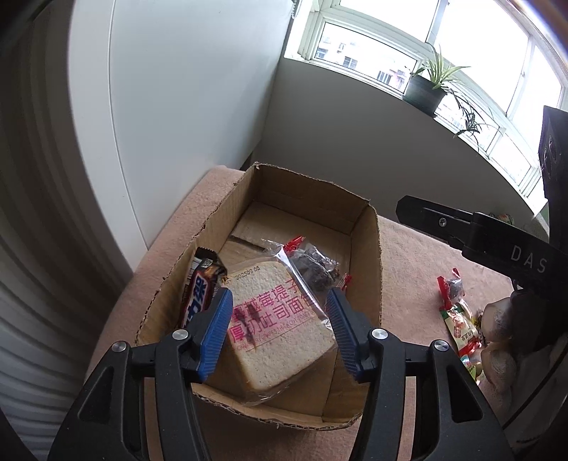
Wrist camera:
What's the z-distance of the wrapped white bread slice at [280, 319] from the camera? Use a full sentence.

From the viewpoint of this photo, the wrapped white bread slice at [280, 319] is 16.7 centimetres away.

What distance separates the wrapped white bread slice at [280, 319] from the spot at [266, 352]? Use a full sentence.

The vector from the wrapped white bread slice at [280, 319] to the spot at [266, 352] has a length of 3.0 centimetres.

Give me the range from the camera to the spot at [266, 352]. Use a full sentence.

The camera sees the spot at [266, 352] at a depth of 14.9 centimetres.

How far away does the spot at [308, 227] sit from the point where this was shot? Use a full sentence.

Measured from the camera, the spot at [308, 227] is 29.9 centimetres away.

